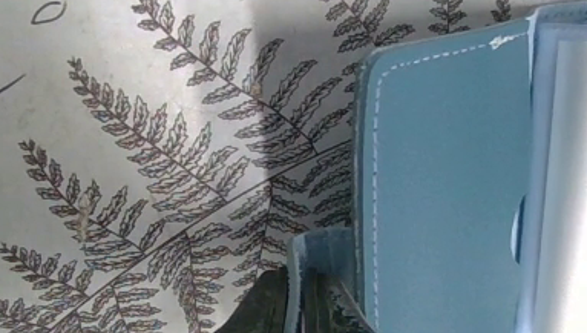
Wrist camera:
<question>How far off is pixel [471, 168] from whoever took this picture?
A: 15 centimeters
B: 24 centimeters</question>
<answer>A</answer>
<question>Which has the lower depth value, pixel [141, 3] or pixel [521, 39]?
A: pixel [521, 39]
B: pixel [141, 3]</question>
<answer>B</answer>
<question>Does pixel [417, 223] fall at a range of less than 25 centimeters from the camera?
A: Yes
B: No</question>
<answer>A</answer>
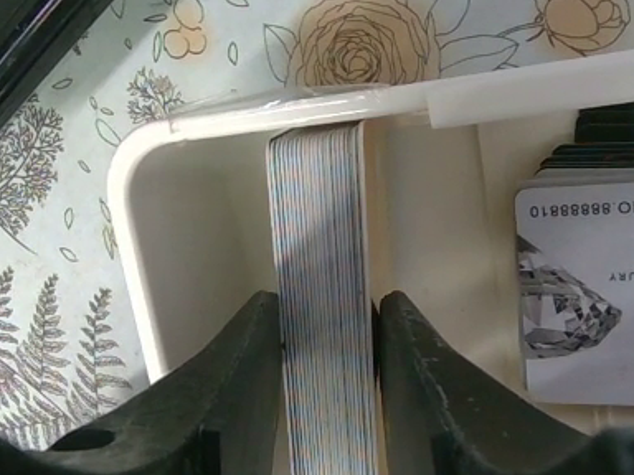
<question>How far off is pixel [88, 241] from whoever took this picture?
A: 23 centimeters
B: 56 centimeters
C: 36 centimeters</question>
<answer>A</answer>
<question>Which has the lower depth value, pixel [266, 50] or pixel [317, 416]?
A: pixel [266, 50]
B: pixel [317, 416]</question>
<answer>B</answer>
<question>Does pixel [210, 444] fall at a range of less than 5.8 centimeters from the camera?
A: Yes
B: No</question>
<answer>B</answer>
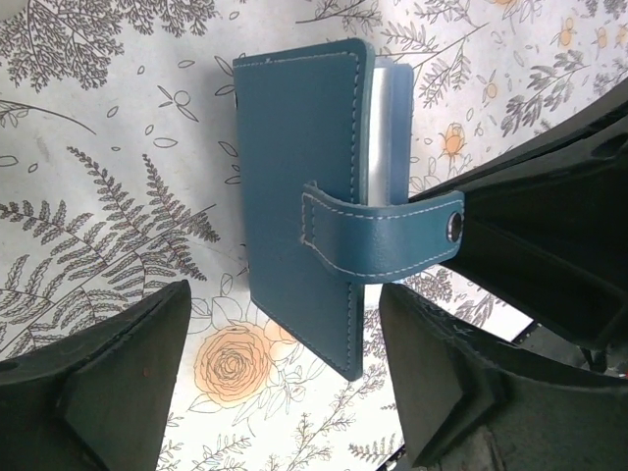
<question>How far off is pixel [419, 245] from whoever took this picture?
A: 12 centimeters
B: 24 centimeters</question>
<answer>A</answer>
<question>Which has the lower depth value, pixel [374, 194] or pixel [462, 100]?
A: pixel [462, 100]
B: pixel [374, 194]</question>
<answer>B</answer>
<question>Does pixel [40, 121] fall at a range of less than 30 centimeters from the camera?
A: Yes
B: No</question>
<answer>A</answer>
